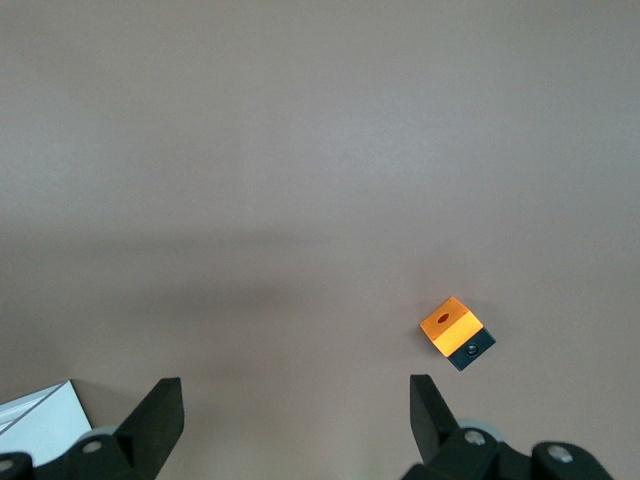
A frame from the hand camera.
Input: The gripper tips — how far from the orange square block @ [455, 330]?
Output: 44.3 cm
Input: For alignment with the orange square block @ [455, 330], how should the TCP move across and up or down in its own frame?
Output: right: 20.5 cm and down: 11.2 cm
